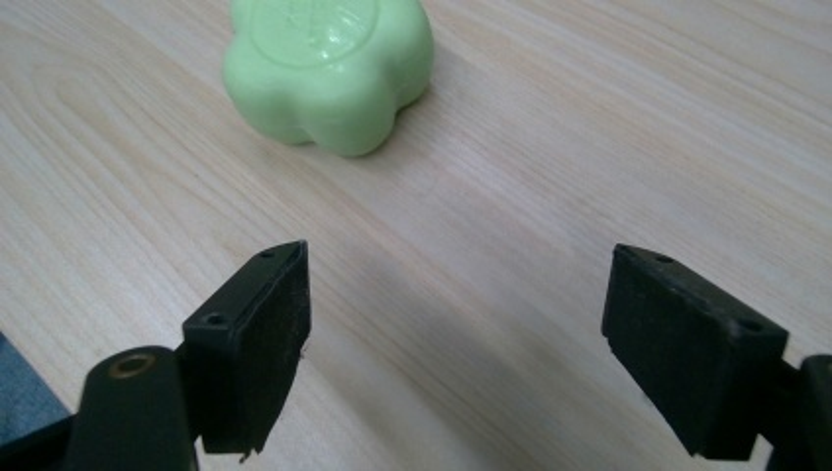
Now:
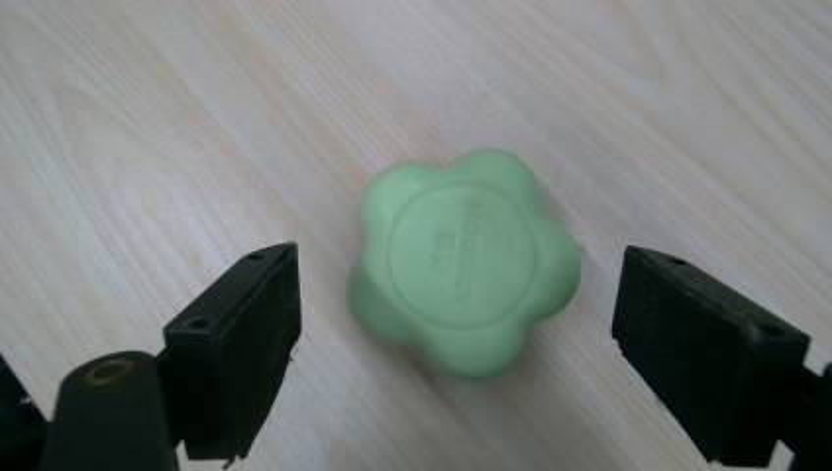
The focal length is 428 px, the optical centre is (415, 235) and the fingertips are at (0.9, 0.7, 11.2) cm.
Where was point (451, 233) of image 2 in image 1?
[302, 1]
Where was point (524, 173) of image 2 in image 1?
out of view
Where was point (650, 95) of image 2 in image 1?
out of view
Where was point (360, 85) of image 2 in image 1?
out of view
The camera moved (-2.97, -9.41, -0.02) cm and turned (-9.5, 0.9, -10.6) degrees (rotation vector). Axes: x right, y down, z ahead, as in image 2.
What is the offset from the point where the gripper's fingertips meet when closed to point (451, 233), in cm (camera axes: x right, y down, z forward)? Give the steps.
In image 1: (302, 1)
Lens distortion: small
Corrected for the turn = (302, 1) rotated by (9.5, -0.9, 10.6) degrees = (338, -123)
Shift in y = -123 − 233 = -356 px
Pixels from centre = -123 − 235 = -358 px
Depth = (focal length × move down − pixels from centre × move ahead) / shift = (428 × (-9.41) − (-358) × (-0.02)) / (-356) = (-4027.48 − 7.16) / (-356) = -4034.64 / (-356) = 11.3 cm
Right of the camera = (x − centre x) × depth / focal length = (451 − 415) × 11.3 / 428 = 1.0 cm
Down from the camera = (y − centre y) × depth / focal length = (233 − 235) × 11.3 / 428 = -0.1 cm
Offset = (right, down, depth) − fingertips = (1.0, -0.1, 11.3) − (0.9, 0.7, 11.2) = (0.1, -0.8, 0.1) cm
Between the fingers? yes
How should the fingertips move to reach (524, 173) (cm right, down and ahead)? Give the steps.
In image 1: out of view, so can't triangulate
Depth ≈ 11.9 cm
Right of the camera = (x − centre x) × depth / focal length = (524 − 415) × 11.9 / 428 = 3.0 cm
Down from the camera = (y − centre y) × depth / focal length = (173 − 235) × 11.9 / 428 = -1.7 cm
Offset = (right, down, depth) − fingertips = (3.0, -1.7, 11.9) − (0.9, 0.7, 11.2) = (2.1, -2.4, 0.7) cm
Between the fingers? no
